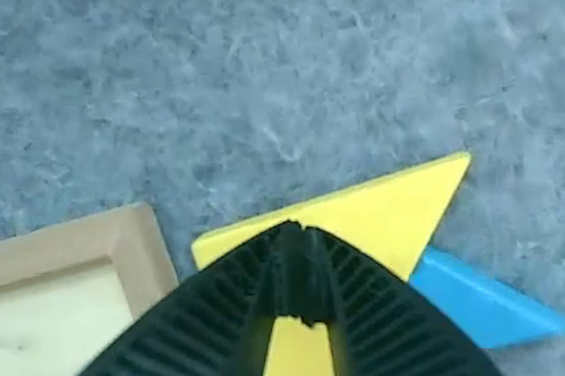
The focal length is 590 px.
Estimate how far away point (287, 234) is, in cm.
11.7
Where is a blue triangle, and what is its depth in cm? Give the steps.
Pixel: (497, 314)
Edges: (413, 274), (537, 339)
Apparent size = sqrt((537 - 413)^2 + (339 - 274)^2) = 140 px
True size: about 3.0 cm
Distance from the camera = focal length * true size / apparent size = 590 * 3.0 / 140 = 12.6 cm
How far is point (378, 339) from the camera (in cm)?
9.2
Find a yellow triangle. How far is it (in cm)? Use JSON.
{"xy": [387, 215], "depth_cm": 13.4}
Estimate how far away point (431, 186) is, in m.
0.131
